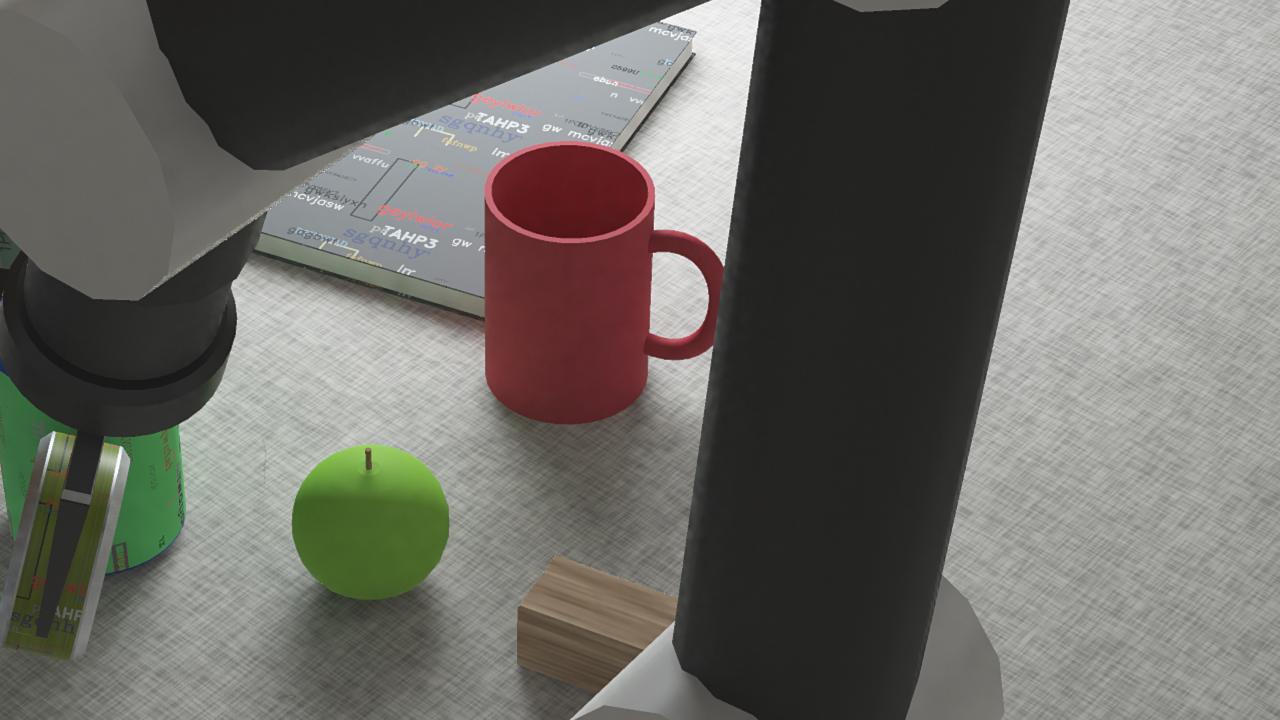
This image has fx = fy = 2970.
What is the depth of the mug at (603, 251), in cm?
131.0
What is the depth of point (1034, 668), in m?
1.212
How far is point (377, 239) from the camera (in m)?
1.395
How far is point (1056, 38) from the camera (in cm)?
72.8
